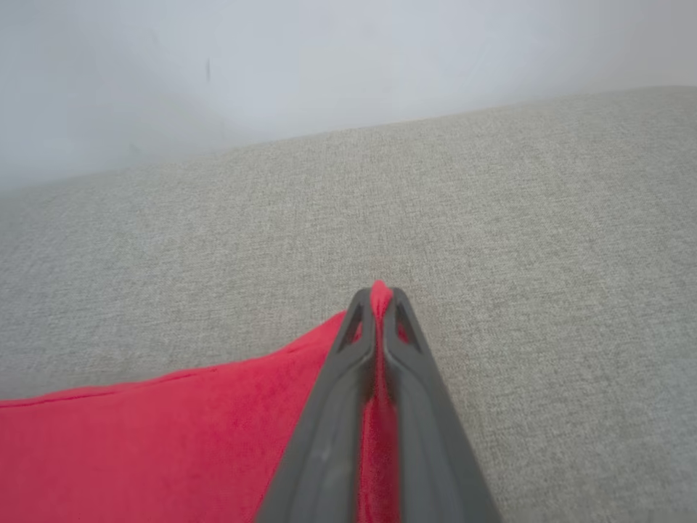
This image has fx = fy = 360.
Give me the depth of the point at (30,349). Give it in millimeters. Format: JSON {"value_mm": 154}
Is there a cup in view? No, there is no cup in view.
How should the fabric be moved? Keep it pinched and lift slowly.
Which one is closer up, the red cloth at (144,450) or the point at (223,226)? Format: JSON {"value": "red cloth at (144,450)"}
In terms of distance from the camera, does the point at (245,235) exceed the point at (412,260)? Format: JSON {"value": true}
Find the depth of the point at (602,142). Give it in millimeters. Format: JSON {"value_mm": 191}
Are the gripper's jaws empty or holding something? They are pinching a bit of red fabric.
